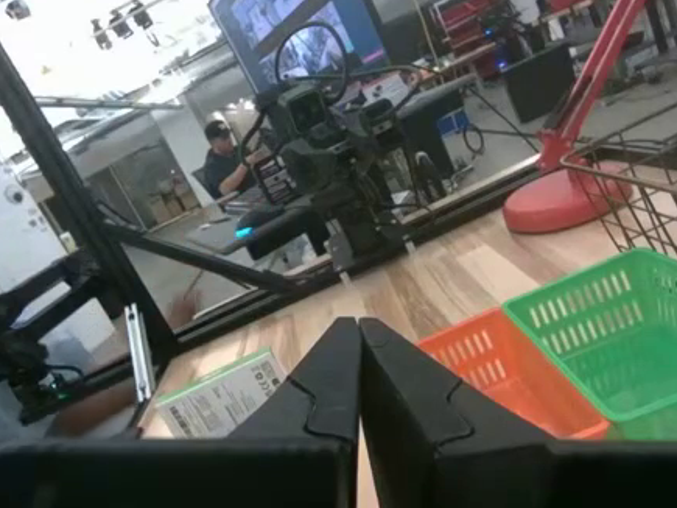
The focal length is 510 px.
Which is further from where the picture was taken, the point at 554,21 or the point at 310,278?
the point at 554,21

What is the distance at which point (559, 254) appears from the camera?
547 mm

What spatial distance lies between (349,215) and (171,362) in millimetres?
348

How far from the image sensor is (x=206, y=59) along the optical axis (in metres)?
4.287

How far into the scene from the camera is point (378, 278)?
2.318 ft

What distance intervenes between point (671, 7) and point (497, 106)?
54.06 inches

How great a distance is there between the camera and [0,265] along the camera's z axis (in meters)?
3.465

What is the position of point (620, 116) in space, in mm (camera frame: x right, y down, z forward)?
(2001, -982, 3695)

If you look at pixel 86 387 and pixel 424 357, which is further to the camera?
pixel 86 387

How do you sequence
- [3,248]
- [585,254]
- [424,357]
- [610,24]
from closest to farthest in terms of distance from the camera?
[424,357], [585,254], [610,24], [3,248]

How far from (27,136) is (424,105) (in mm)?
871

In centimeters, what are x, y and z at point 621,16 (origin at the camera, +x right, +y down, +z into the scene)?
(31.4, -26.4, 57.5)

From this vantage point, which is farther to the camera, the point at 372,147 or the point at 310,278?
the point at 310,278

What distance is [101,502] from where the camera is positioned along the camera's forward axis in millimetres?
36

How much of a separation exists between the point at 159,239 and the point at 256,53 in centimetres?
81.5

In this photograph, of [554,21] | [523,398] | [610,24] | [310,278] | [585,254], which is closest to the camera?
[523,398]

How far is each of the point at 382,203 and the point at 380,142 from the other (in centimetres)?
17.2

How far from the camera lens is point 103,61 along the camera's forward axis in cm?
401.3

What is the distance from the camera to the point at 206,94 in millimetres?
4404

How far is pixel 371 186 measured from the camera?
0.740 m

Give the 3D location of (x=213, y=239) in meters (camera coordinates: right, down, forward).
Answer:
(-0.304, -0.036, 1.218)

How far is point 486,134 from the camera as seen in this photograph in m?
4.458

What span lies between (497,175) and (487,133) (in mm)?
3856
